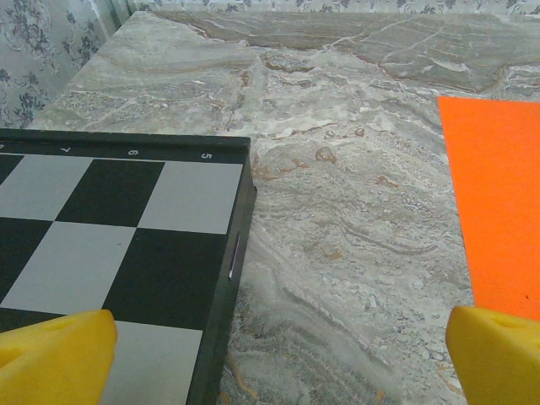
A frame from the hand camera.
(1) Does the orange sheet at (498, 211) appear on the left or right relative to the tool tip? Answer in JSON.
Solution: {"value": "right"}
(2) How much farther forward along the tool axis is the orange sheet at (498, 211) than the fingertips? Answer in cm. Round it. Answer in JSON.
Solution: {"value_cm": 10}
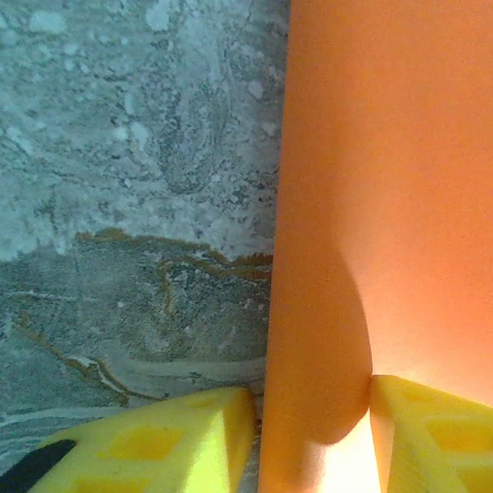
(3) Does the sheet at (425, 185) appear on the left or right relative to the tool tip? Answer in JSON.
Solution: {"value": "right"}
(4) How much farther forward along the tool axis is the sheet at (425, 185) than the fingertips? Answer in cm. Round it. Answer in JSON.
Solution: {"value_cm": 1}
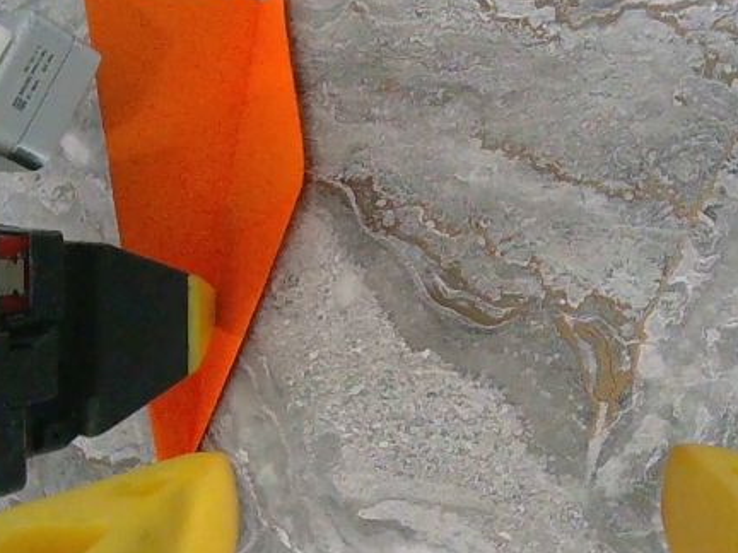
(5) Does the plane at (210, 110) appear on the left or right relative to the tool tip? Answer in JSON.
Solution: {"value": "left"}
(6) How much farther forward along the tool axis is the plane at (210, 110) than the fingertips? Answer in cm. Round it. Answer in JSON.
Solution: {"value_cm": 19}
